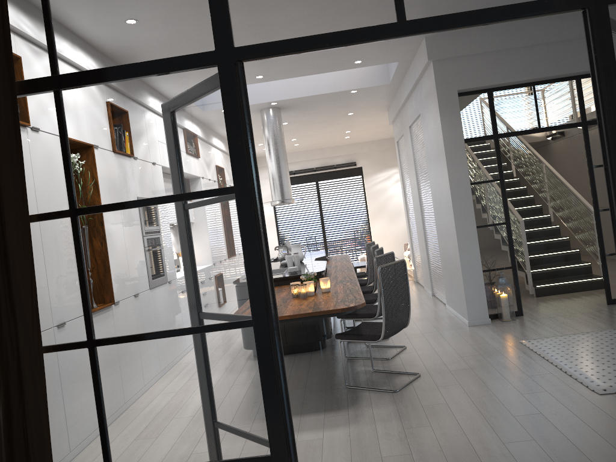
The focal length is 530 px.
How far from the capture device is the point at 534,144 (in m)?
12.3

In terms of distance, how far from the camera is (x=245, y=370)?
2.04 meters

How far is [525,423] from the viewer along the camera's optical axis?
3.36 meters

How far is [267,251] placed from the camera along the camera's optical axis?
79.7 inches

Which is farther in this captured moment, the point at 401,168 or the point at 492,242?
the point at 401,168

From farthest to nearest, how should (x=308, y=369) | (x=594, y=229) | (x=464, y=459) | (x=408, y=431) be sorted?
(x=594, y=229) → (x=308, y=369) → (x=408, y=431) → (x=464, y=459)

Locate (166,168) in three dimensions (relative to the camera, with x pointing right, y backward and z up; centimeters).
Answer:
(-55, -206, 19)

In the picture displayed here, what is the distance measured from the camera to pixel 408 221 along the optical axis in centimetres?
1015

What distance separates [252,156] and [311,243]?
12.8m

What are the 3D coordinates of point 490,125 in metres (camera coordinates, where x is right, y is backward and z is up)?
(2.15, -6.29, 1.08)

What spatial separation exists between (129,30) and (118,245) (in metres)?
0.83

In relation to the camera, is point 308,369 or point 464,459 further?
point 308,369

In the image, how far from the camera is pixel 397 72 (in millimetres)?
7517

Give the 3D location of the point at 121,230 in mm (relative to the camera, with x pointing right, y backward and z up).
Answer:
(-723, -2065, -53)

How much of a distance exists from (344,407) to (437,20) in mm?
3034

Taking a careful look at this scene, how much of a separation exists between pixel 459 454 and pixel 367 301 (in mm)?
3049

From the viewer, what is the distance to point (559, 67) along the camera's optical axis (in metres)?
6.06

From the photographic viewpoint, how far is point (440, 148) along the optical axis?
6.36 metres

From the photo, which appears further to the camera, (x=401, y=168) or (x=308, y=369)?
(x=401, y=168)

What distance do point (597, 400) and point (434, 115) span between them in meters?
3.77

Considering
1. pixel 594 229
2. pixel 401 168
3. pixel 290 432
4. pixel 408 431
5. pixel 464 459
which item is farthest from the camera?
pixel 401 168

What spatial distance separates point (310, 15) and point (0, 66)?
108cm

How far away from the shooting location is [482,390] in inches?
159
